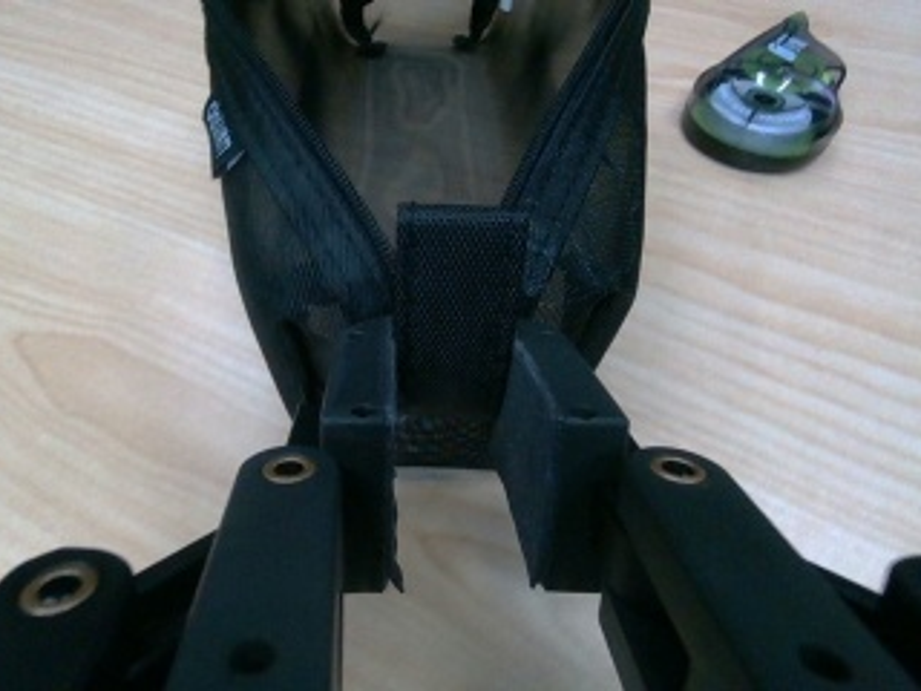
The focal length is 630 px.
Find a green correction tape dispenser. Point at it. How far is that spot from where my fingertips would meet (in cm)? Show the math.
Where the fingertips would meet: at (434, 381), depth ~ 11.2 cm
Green correction tape dispenser: at (764, 110), depth ~ 21.4 cm
Ahead = object depth - fingertip depth = 21.4 - 11.2 = 10.2 cm
Right of the fingertips ~ 12.2 cm
Down from the fingertips ~ -8.7 cm
Straight-line distance = sqrt(ahead**2 + right**2 + down**2) = sqrt(10.2**2 + 12.2**2 + (-8.7)**2) = 18.1 cm
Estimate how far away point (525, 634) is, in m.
0.131
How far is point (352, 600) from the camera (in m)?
0.136
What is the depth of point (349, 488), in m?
0.075
